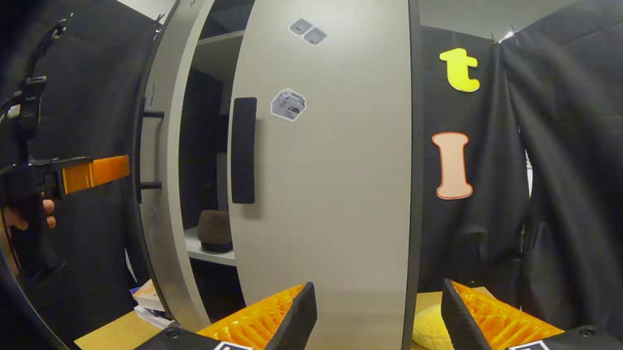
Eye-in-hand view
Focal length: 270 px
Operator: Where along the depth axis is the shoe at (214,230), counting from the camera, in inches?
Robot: around 18.8 inches
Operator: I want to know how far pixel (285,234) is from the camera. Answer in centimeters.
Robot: around 37.7 centimeters
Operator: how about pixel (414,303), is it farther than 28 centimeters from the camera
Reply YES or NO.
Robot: YES
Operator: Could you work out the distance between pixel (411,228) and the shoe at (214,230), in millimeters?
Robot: around 357 millimeters
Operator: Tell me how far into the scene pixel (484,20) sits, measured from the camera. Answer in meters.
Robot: around 0.984 meters
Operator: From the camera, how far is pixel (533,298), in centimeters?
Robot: around 66.6 centimeters
